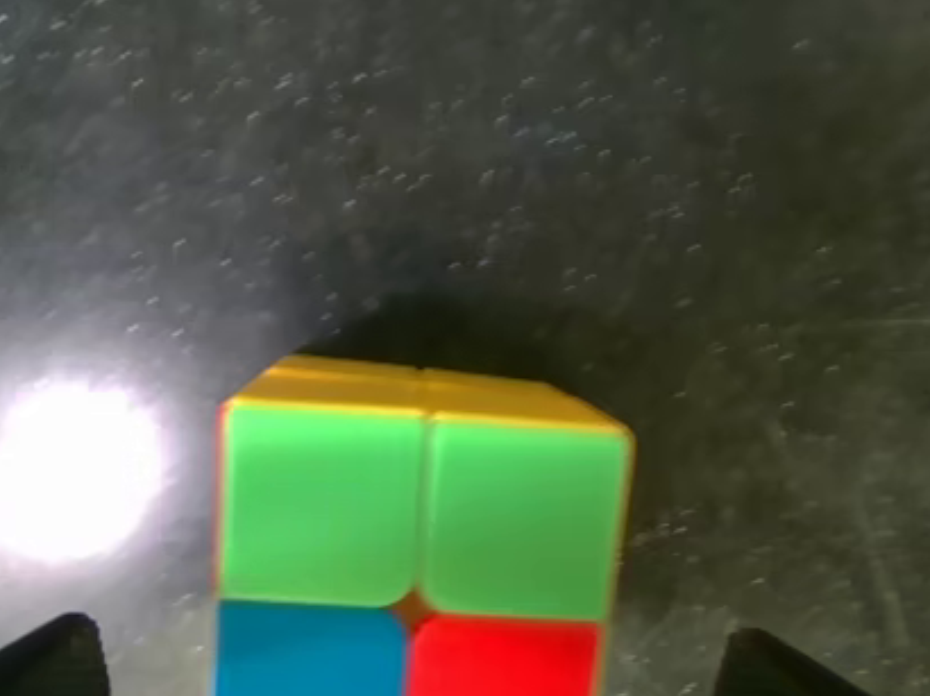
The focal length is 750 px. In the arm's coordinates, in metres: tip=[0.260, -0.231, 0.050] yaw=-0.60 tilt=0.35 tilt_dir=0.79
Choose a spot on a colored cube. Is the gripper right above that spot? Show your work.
Colored cube: at (420, 570)
Where the gripper would land: (413, 636)
Error right in the picture ~ 0.000 m
Error up in the picture ~ 0.012 m
Picture right, in the arm's axes = (cos(yaw), sin(yaw)) = (cos(-0.60), sin(-0.60)) = (0.825, -0.565)
Picture up, in the arm's axes = (-sin(yaw), cos(yaw)) = (0.565, 0.825)
Move = error right * picture right + error up * picture up = 0.000 * (0.825, -0.565) + 0.012 * (0.565, 0.825) = (0.007, 0.010) m
Target = tip + move = (0.260, -0.231) + (0.007, 0.010) = (0.267, -0.221) m
Length of the move = sqrt(0.007**2 + 0.010**2) = 0.012 m
Lined up (within 0.02 m)? 0.012 < 0.02, so yes
